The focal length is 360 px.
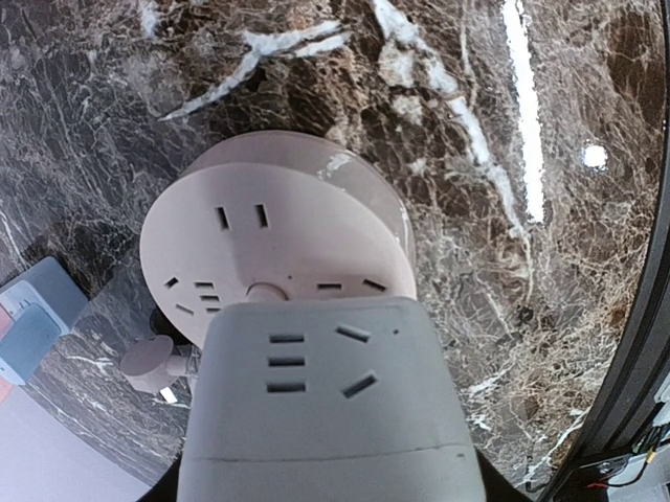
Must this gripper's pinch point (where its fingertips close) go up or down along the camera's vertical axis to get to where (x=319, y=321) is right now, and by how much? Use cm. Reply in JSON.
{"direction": "up", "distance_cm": 3.9}

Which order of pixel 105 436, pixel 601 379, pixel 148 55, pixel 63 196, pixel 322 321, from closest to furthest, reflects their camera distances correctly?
pixel 322 321 < pixel 148 55 < pixel 63 196 < pixel 601 379 < pixel 105 436

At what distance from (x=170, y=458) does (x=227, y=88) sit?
11.3cm

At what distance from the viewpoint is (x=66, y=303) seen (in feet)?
0.568

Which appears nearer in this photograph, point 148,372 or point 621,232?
point 621,232

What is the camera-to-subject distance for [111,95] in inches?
4.43

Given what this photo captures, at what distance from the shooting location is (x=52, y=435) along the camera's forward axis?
1.447 feet

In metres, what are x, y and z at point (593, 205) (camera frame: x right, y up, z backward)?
(0.101, 0.018, -0.109)

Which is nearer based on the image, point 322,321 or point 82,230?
point 322,321

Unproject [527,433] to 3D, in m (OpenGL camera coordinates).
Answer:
(0.148, -0.134, -0.213)

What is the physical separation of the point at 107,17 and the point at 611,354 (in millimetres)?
287

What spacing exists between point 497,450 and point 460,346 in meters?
0.091

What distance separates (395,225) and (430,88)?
0.044m

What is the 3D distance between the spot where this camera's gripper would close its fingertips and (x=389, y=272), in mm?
52

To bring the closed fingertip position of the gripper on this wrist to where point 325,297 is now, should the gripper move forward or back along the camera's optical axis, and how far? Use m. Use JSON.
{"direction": "forward", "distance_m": 0.023}

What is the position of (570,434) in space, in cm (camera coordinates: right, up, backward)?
(19.1, -14.3, -21.1)

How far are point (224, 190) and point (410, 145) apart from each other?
60 mm

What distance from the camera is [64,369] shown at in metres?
0.280

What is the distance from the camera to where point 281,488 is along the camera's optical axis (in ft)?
0.162

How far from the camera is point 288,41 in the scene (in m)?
0.096

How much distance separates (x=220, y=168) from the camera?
0.308 feet

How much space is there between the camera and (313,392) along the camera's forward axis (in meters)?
0.065

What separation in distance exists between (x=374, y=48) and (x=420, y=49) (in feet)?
0.045

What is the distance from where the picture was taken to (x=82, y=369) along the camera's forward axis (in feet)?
0.873

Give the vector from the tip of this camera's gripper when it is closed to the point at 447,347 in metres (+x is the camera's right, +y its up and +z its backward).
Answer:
(0.057, 0.007, -0.073)

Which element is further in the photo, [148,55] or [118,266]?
[118,266]

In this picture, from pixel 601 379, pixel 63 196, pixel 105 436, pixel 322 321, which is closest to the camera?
pixel 322 321
